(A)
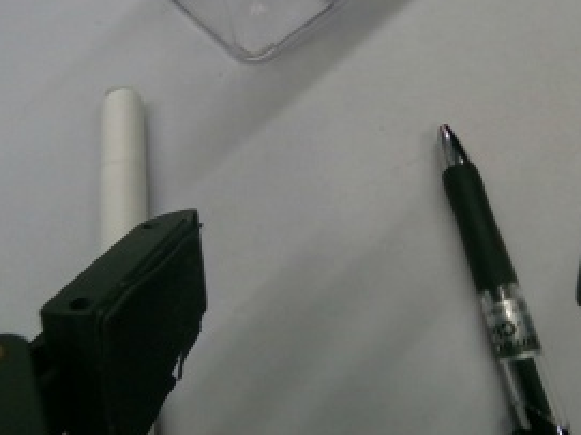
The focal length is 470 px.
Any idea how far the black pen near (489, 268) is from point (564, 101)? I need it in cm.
7.5
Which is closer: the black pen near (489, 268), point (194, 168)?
black pen near (489, 268)
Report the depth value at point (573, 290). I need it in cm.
12.9
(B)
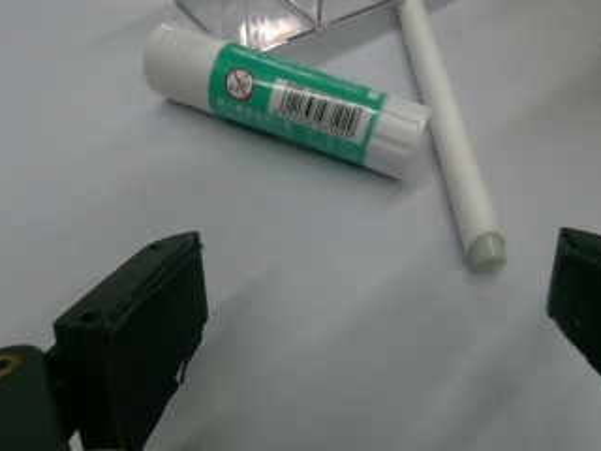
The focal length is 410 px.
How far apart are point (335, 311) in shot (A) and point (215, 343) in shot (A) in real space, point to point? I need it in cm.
3.4
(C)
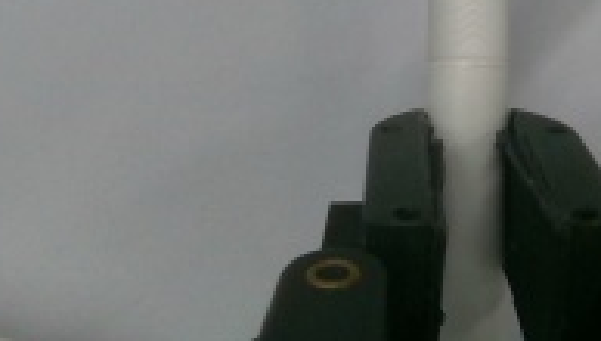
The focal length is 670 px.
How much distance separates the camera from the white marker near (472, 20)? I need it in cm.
9.4
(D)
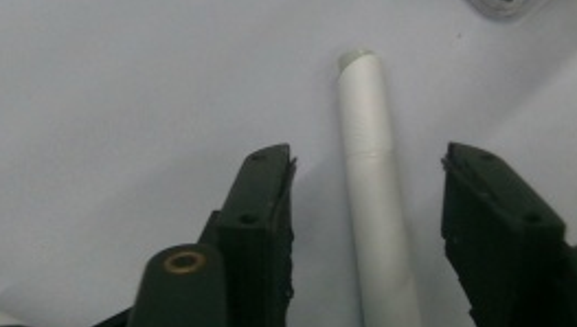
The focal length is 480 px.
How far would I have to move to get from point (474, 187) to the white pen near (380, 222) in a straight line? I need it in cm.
3.5
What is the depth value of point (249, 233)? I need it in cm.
7.1
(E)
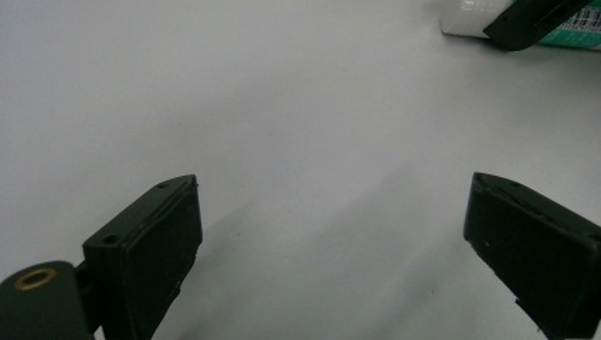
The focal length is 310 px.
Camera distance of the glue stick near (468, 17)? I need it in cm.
16.3
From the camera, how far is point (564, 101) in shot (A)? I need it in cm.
15.3
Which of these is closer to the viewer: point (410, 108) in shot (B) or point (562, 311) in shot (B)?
point (562, 311) in shot (B)
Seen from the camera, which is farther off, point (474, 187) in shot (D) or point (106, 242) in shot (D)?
point (106, 242) in shot (D)
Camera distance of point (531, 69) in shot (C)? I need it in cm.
13.2
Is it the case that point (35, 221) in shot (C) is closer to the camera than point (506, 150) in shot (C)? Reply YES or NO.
NO
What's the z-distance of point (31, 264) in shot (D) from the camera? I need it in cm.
12.2
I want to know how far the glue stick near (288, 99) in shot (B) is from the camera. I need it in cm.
13.0
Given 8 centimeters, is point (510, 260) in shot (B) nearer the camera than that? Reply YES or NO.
NO
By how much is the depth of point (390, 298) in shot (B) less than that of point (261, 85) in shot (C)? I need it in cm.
2.5
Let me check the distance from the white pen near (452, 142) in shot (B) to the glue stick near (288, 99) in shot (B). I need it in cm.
5.9
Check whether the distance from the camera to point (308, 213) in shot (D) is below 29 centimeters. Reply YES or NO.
YES
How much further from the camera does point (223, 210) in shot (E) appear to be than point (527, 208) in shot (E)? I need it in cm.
4.8
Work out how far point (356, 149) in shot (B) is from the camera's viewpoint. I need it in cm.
13.0
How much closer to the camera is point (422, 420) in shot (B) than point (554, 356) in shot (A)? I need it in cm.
2.3
